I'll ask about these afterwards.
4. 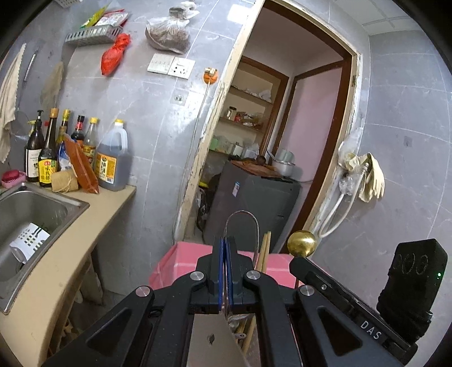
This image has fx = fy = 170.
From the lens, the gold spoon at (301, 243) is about 14.8 centimetres away.
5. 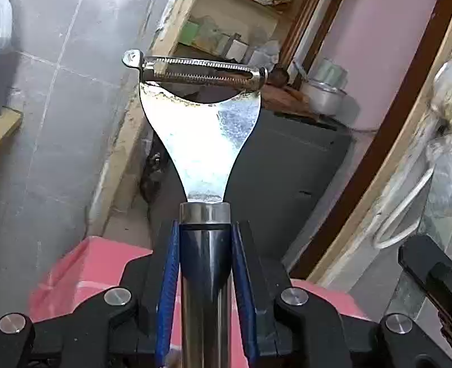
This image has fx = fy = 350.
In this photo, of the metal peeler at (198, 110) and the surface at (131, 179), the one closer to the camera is the metal peeler at (198, 110).
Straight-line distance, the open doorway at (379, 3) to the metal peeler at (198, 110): 160.2 centimetres.
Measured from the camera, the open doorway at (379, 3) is 132.6 centimetres away.
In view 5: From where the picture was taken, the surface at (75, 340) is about 6.4 centimetres away.
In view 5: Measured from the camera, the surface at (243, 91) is 13.9 centimetres away.
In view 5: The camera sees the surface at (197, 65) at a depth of 13.0 centimetres.
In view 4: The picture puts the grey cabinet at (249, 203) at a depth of 119.0 centimetres.
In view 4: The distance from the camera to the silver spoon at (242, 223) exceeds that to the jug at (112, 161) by 75.9 centimetres.
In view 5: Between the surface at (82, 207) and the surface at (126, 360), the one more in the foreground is the surface at (126, 360).
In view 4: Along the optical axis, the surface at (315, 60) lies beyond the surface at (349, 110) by 49.7 centimetres.
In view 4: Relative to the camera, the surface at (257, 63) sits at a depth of 155.4 centimetres.
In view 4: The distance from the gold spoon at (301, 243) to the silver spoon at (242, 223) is 111.7 centimetres.
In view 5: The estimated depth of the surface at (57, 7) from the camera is 52.3 centimetres.
